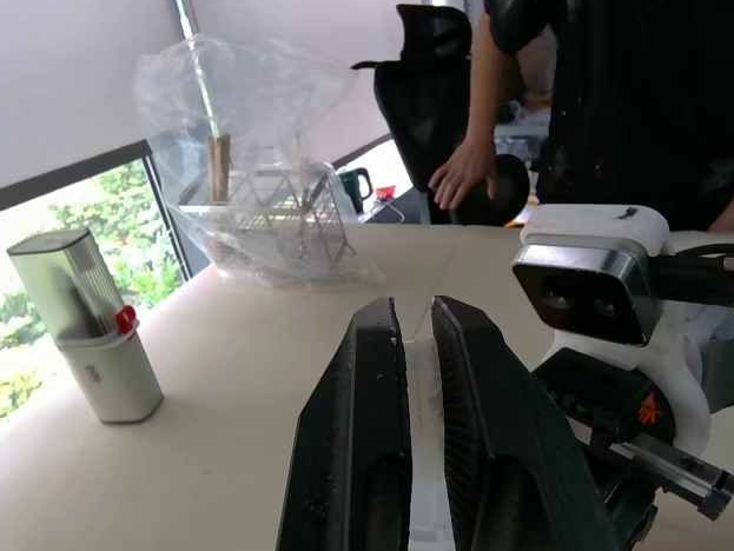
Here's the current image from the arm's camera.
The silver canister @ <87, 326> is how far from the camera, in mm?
423 millimetres

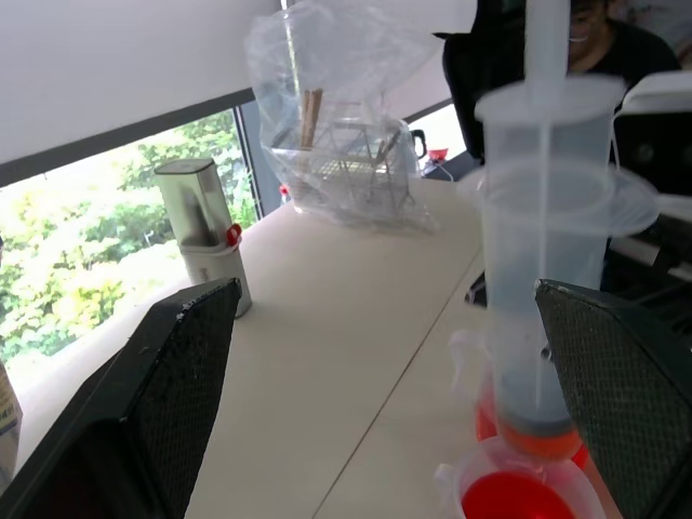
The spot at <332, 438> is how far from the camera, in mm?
373 millimetres

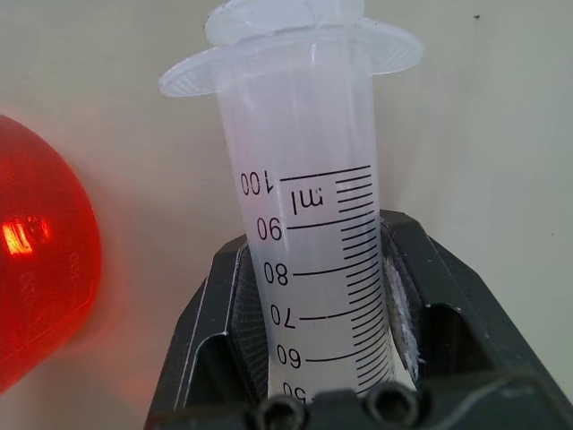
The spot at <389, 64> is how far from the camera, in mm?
88 millimetres

